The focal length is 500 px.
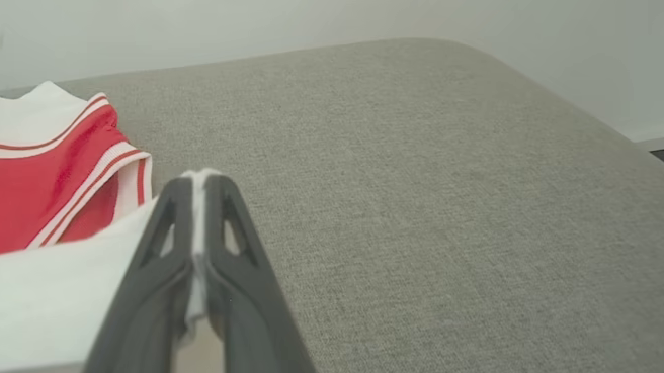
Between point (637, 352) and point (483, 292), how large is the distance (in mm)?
57

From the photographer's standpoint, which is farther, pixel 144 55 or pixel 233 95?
pixel 144 55

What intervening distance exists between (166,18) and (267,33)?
12.5cm

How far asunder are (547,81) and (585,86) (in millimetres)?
68

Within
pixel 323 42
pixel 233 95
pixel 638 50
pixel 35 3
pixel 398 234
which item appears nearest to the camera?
pixel 398 234

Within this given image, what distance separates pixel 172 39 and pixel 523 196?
0.445 metres

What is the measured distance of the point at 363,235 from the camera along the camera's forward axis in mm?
249

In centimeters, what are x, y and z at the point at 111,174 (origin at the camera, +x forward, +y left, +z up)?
(23.4, 10.9, 0.6)

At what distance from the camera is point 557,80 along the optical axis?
0.779m

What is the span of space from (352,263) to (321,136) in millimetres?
110

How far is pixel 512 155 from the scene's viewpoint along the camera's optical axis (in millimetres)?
323

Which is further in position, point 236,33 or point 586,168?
point 236,33

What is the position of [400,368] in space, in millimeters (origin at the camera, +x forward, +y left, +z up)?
(195, -25, -68)

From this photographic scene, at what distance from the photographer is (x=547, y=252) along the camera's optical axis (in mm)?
254

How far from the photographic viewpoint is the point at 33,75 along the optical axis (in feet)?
1.764

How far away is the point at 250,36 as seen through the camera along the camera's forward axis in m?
0.601

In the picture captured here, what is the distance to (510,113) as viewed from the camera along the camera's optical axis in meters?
0.375

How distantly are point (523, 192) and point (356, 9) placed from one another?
40.9 centimetres

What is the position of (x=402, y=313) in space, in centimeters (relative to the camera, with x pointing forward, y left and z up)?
(21.4, -2.8, -5.2)

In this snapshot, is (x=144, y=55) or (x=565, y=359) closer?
(x=565, y=359)

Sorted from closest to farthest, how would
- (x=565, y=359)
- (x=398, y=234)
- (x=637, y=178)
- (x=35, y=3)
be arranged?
(x=565, y=359), (x=398, y=234), (x=637, y=178), (x=35, y=3)

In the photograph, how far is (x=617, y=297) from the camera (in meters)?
0.237

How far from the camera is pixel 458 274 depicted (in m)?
0.235
